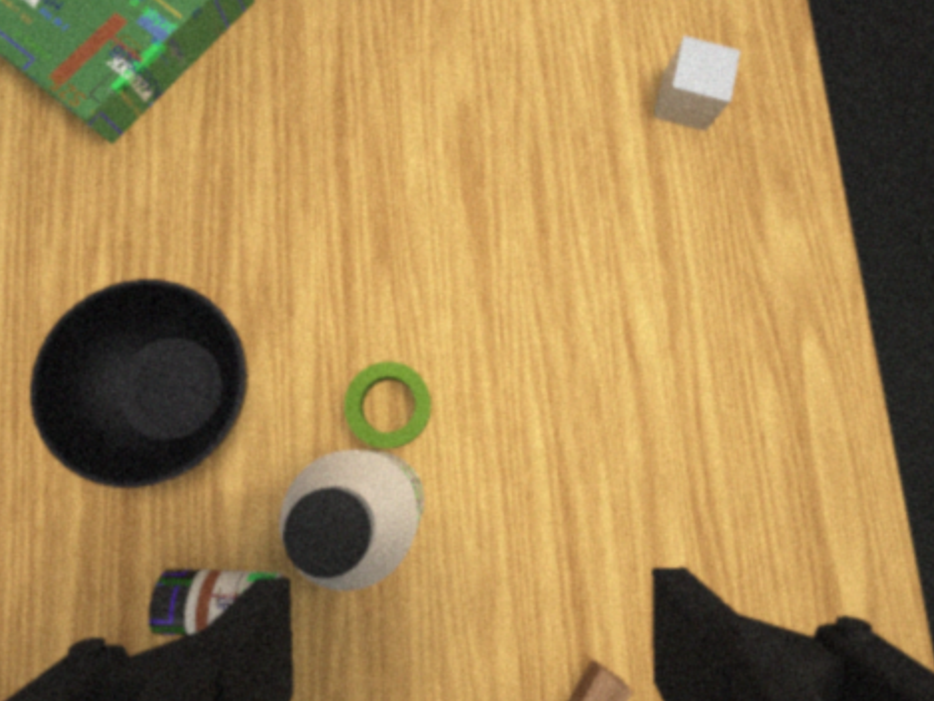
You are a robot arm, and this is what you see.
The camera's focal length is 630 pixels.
Q1. Can you see if the bowl at (138, 383) is left of the fingertips?
A1. Yes.

Q2. Required end-effector translation to the roll of tape at (361, 393)? (in centimeters) Use a full sentence.
A2. To land the fingertips on the roll of tape at (361, 393), translate the gripper 6.1 cm left, 1.4 cm up and 24.5 cm forward.

Q3. Between the bottle at (345, 518) and the cube at (698, 84), which sits closer to the tool tip? Use a full sentence.
A3. Among the bottle at (345, 518) and the cube at (698, 84), the end effector's fingertips are closer to the bottle.

Q4. What is the lateral distance, with direction, from the gripper tips to the battery at (196, 598)? (in centimeters) Use a full sentence.
A4. The left/right displacement of the battery at (196, 598) relative to the tool tip is 14.1 cm left.

Q5. left or right of the gripper, pixel (112, 239)? Use a full sentence.
A5. Aligning the TCP with pixel (112, 239) requires a shift to the left.

